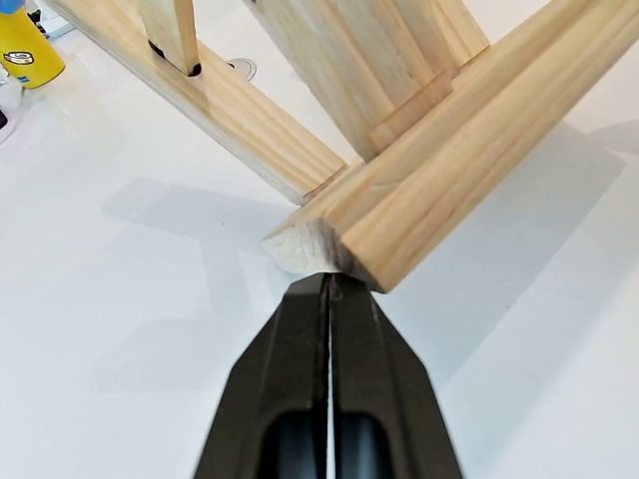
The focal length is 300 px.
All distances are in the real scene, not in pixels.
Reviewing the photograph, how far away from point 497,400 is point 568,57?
0.143m

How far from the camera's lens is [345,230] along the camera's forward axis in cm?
8.1

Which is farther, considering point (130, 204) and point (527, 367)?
point (130, 204)

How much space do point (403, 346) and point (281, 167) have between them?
5.14 inches

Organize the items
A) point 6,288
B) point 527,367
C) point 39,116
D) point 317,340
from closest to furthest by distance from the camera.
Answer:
point 317,340, point 527,367, point 6,288, point 39,116

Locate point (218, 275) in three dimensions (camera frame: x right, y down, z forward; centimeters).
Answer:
(-7.4, 1.0, 20.6)

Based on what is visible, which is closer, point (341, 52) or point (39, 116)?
point (341, 52)

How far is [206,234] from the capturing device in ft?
0.744

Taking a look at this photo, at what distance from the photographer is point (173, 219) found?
0.791 ft

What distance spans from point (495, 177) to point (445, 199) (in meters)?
0.025

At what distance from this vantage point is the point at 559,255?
0.177 metres

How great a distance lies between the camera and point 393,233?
0.269ft

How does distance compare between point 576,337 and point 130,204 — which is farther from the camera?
point 130,204

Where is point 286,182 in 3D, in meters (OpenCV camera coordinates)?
(-0.022, -0.044, 0.167)

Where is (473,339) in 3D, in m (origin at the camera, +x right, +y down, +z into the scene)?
(0.078, 0.042, 0.161)

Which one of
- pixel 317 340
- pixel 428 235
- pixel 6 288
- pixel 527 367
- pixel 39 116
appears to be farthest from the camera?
pixel 39 116

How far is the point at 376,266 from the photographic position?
81 mm

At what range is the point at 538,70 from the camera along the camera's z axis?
10.0 cm

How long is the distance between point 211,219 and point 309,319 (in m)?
0.189

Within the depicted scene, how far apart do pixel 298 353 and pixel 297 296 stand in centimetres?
1.9

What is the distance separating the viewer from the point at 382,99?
0.099 metres

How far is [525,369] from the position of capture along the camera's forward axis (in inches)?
5.92
